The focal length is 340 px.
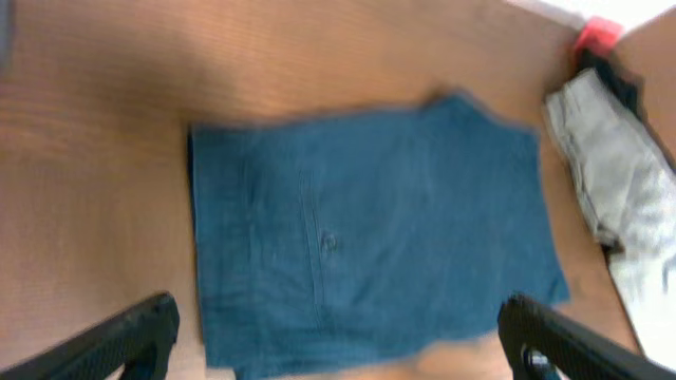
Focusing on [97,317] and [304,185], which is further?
[304,185]

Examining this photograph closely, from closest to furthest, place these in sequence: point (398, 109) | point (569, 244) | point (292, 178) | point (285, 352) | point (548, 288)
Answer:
point (285, 352) < point (292, 178) < point (398, 109) < point (548, 288) < point (569, 244)

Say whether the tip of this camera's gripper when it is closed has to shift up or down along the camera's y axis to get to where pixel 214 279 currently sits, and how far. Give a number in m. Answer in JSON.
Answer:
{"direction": "down", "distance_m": 0.040}

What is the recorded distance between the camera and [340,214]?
1.170 ft

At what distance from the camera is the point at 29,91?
10.08 inches

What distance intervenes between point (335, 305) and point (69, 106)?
0.280m

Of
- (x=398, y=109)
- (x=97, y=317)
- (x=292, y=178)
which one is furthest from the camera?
(x=398, y=109)

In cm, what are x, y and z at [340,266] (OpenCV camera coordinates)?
(0.0, 7.5, 34.2)

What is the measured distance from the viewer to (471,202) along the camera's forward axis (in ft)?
1.478

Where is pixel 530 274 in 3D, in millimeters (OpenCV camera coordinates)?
(260, 115, 465)

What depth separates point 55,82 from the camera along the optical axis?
265 millimetres

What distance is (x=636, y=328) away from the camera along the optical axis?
21.87 inches

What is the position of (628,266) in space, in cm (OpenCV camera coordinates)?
(47.5, 12.4, 55.8)

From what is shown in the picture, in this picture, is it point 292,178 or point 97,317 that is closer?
point 97,317

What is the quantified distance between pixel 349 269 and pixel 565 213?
0.411 metres

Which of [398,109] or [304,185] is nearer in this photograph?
[304,185]

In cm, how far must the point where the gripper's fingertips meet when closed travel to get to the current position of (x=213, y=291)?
21.8

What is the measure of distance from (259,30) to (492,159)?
351 millimetres

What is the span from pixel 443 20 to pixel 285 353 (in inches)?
19.84

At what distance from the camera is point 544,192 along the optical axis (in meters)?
0.536

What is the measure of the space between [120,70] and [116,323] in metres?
0.289

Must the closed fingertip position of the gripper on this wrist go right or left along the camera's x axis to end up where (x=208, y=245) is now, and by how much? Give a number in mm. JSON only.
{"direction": "left", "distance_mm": 110}

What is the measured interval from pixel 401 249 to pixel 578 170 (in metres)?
0.392

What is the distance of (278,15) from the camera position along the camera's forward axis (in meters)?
0.380

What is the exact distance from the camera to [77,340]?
66 millimetres

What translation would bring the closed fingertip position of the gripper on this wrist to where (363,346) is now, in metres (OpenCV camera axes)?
(0.024, 0.118, 0.238)

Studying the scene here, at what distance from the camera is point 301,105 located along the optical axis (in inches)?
14.42
